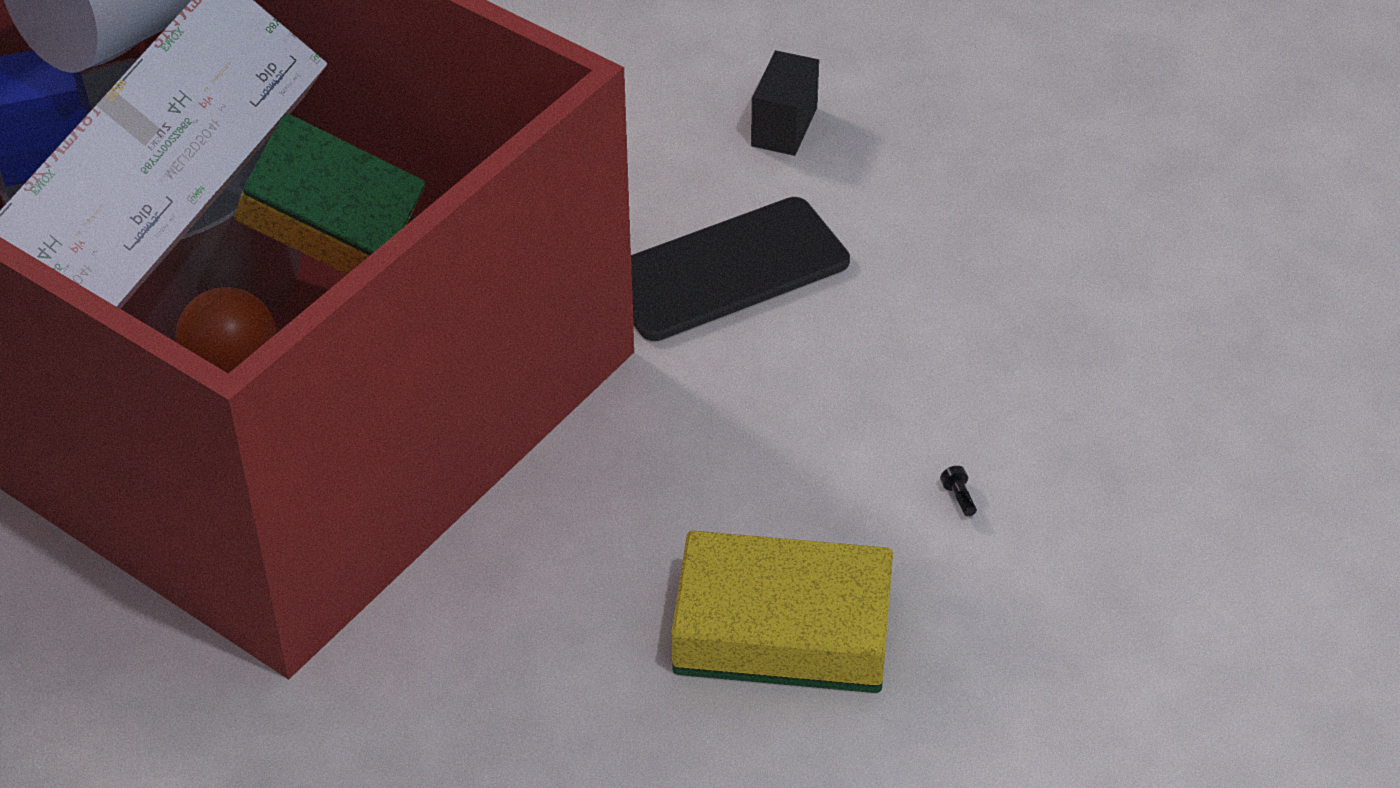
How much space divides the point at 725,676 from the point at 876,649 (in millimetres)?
85

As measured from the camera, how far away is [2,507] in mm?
1398

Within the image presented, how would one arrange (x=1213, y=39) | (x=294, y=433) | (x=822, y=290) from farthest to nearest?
1. (x=1213, y=39)
2. (x=822, y=290)
3. (x=294, y=433)

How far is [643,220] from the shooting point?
61.27 inches

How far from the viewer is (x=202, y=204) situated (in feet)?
4.362

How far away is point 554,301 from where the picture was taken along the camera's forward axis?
53.90 inches

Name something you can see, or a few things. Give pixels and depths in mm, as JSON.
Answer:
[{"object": "cube", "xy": [35, 112], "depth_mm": 1399}, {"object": "block", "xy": [784, 102], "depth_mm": 1569}]

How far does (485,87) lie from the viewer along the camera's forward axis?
4.545 ft

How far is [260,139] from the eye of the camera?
134.7 centimetres

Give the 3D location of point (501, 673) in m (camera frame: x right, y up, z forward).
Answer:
(-0.106, -0.149, 1.318)

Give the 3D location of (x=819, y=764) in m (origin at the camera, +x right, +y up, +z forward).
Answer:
(0.062, -0.191, 1.277)

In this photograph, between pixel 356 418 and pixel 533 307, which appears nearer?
pixel 356 418

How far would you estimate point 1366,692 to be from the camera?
4.287 ft

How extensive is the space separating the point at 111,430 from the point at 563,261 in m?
0.262

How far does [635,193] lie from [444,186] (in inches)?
5.89

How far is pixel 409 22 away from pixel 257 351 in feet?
0.957

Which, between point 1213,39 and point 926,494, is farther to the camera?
point 1213,39

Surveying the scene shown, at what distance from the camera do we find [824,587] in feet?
4.299
